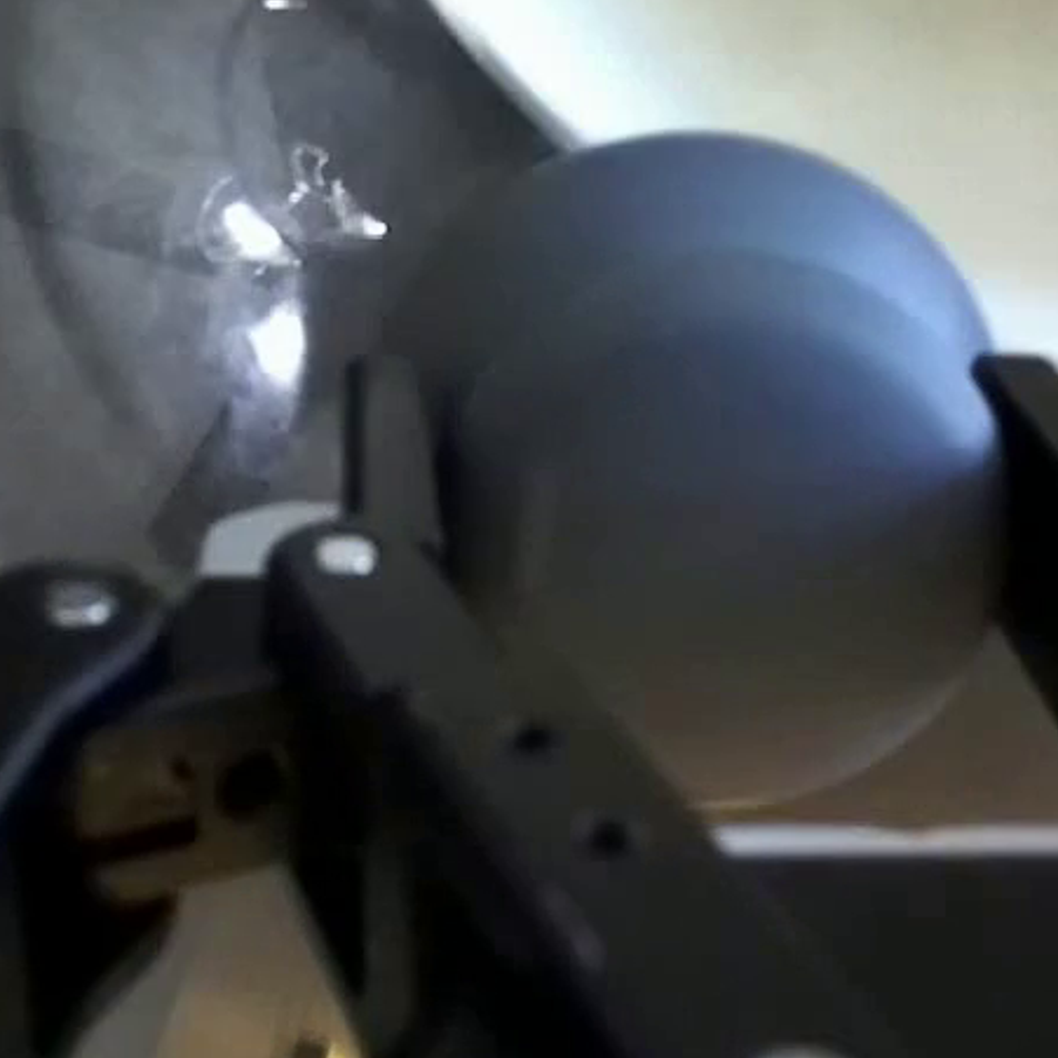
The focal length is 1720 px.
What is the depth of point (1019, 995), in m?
0.09
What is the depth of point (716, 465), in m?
0.15
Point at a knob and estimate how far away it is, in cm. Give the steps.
Pixel: (726, 463)
Endpoints: (643, 142), (790, 799)
Apparent span = √((790 − 643)² + (799 − 142)²) = 673 px
Actual span ≈ 6.4 cm
Depth = focal length × actual span ÷ apparent span = 1720 × 6.4 ÷ 673 = 16.4 cm
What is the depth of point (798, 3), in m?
0.28
